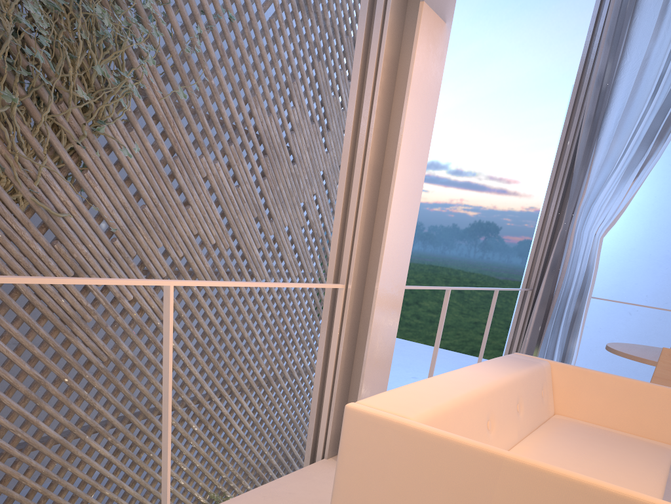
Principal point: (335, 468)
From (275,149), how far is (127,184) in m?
1.17

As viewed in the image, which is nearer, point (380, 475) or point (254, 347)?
point (380, 475)

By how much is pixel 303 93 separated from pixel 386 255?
286 cm

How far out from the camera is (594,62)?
2.49 metres

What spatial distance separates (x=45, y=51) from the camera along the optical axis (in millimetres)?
1833

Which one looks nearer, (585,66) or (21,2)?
(21,2)

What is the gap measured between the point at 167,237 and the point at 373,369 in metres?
1.83

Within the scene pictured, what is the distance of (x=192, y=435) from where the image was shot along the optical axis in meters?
3.47

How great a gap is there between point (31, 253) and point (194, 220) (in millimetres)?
974

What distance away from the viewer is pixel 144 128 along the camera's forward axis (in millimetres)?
2505

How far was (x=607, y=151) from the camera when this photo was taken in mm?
2577

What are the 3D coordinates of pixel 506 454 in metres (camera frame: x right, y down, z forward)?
(0.24, -0.02, 0.76)

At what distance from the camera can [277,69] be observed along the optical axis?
3.08 m

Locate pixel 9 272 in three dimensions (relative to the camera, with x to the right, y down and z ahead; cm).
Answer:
(-126, -76, 208)

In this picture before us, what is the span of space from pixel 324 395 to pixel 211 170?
2.01 metres

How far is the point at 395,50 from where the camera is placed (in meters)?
1.22

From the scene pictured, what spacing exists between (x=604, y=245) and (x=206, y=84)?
7093 millimetres

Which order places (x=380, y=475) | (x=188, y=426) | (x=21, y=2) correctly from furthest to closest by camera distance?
(x=188, y=426) → (x=21, y=2) → (x=380, y=475)

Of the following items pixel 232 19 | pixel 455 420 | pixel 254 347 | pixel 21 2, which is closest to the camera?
pixel 455 420

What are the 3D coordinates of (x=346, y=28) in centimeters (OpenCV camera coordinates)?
(8, -291, 357)

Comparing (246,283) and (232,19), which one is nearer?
(246,283)

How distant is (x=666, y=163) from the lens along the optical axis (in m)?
7.31

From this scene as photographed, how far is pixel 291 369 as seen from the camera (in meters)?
4.22
